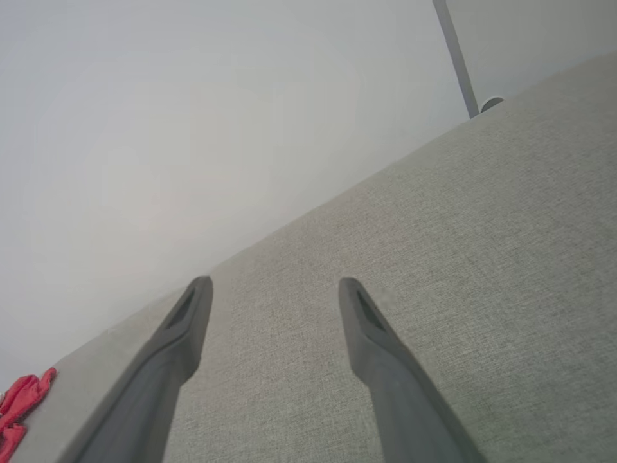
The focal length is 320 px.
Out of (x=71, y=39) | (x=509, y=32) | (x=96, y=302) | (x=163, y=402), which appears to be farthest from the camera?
(x=96, y=302)

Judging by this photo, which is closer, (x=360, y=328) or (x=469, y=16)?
(x=360, y=328)

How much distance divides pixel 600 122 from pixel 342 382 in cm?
27.3

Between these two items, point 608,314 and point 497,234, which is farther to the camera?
point 497,234

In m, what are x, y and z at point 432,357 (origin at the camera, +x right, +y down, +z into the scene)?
(0.070, 0.073, 0.191)

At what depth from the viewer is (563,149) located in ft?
0.832

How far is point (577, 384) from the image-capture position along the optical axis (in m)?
0.152

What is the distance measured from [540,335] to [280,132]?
403 mm

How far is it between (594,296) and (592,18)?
54.2cm

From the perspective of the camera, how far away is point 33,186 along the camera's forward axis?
1.545ft

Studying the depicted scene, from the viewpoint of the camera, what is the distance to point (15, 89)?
0.393 meters

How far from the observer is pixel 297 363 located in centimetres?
23.5

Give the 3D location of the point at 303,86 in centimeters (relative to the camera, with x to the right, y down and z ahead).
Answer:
(-0.8, -20.6, 45.0)

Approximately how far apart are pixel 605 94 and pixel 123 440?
0.387m

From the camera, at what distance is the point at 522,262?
0.672 ft

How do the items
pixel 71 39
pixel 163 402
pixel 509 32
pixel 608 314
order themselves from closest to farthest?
pixel 163 402, pixel 608 314, pixel 71 39, pixel 509 32

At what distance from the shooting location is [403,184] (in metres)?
0.325

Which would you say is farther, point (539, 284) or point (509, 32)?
point (509, 32)

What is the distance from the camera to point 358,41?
0.431m

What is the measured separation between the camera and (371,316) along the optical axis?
0.089m

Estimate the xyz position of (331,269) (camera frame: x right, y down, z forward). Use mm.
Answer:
(20, 34, 287)

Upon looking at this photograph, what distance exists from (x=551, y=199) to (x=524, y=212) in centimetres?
1.8

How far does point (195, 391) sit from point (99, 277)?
449 mm
